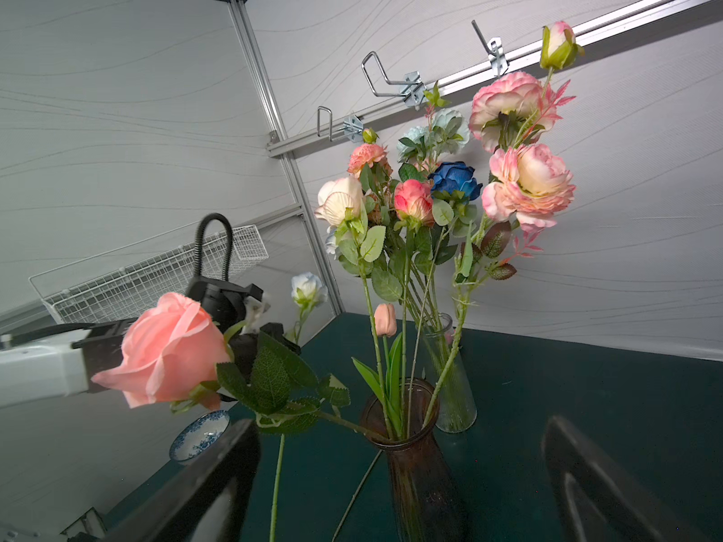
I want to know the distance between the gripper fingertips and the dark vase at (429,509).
14.7 inches.

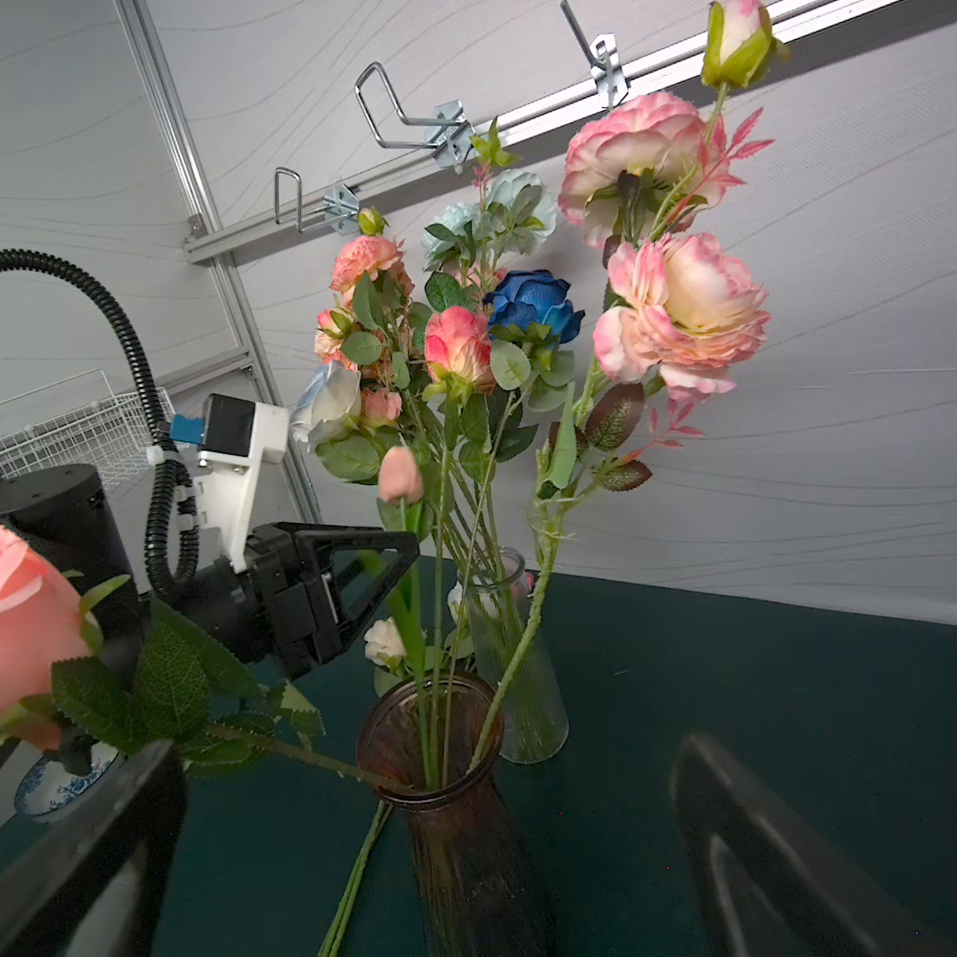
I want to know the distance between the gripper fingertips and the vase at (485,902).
14.0 inches.

